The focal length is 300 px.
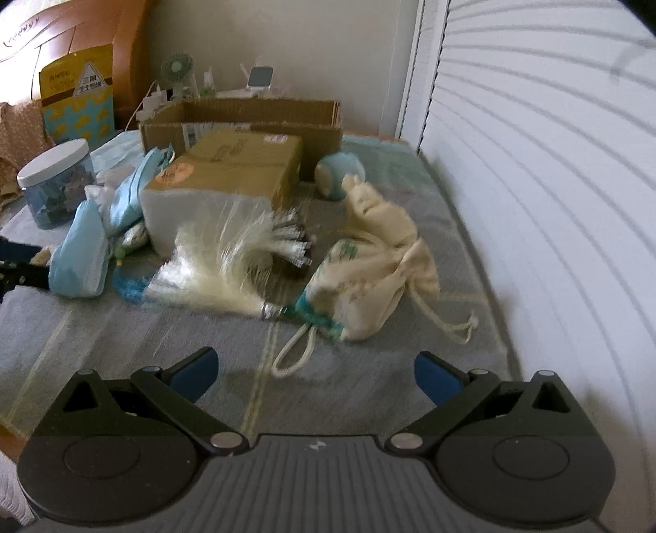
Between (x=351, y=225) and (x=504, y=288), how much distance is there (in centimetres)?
13.4

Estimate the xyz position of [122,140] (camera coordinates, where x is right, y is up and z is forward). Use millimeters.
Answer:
(-363, 264, 442)

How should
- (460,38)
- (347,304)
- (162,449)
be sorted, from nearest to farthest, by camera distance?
(162,449) → (347,304) → (460,38)

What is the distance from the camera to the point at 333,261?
0.554ft

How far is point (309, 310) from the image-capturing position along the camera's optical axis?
171mm

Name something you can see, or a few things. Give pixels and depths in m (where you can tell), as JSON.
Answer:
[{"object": "drawstring pouch", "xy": [368, 287], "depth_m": 0.157}, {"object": "loose cord", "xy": [295, 348]}]

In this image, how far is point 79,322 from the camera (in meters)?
0.164

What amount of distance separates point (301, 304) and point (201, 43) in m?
1.088

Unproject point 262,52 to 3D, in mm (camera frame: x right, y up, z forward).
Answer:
(-180, 754, 790)

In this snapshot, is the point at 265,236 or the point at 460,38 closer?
the point at 265,236

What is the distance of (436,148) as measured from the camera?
0.411 m

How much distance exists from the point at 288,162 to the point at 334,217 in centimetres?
6.8

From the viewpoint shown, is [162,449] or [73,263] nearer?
[162,449]

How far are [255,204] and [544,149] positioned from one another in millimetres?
208

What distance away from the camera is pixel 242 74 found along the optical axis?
84.3 centimetres

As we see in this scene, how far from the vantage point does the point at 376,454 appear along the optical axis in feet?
0.171

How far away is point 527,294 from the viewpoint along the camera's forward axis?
180 mm

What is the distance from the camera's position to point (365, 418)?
0.141 metres
